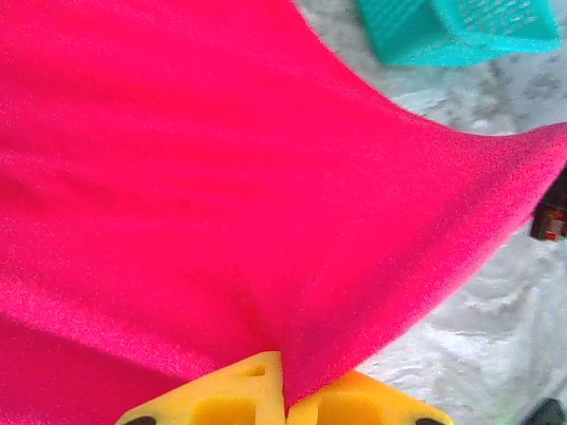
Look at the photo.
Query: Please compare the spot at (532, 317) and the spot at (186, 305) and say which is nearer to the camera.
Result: The spot at (186, 305) is nearer the lens.
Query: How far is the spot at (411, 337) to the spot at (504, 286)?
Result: About 181 mm.
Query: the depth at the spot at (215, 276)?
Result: Estimated at 260 mm.
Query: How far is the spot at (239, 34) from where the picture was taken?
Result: It's roughly 327 mm from the lens.
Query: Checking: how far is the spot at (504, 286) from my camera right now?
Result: Its depth is about 497 mm.
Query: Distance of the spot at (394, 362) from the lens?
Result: Close to 372 mm.
